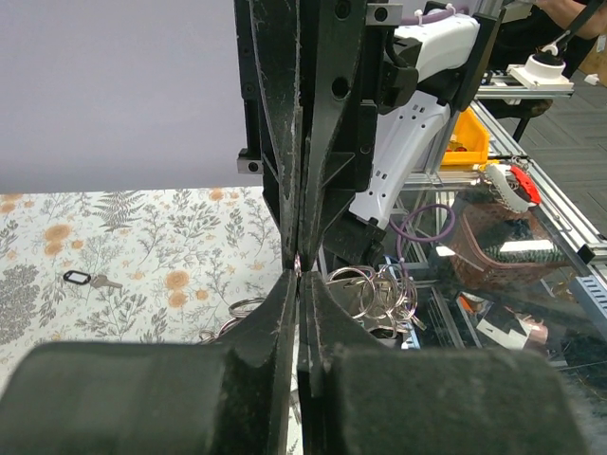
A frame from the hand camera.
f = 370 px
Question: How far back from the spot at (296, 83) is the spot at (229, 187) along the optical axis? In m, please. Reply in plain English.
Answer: I'd say 0.643 meters.

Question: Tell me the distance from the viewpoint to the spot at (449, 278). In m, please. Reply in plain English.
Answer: 0.656 meters, roughly.

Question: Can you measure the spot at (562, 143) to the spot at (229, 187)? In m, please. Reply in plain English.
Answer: I'd say 2.531 meters.

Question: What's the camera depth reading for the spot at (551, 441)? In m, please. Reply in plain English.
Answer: Depth: 0.029 meters.

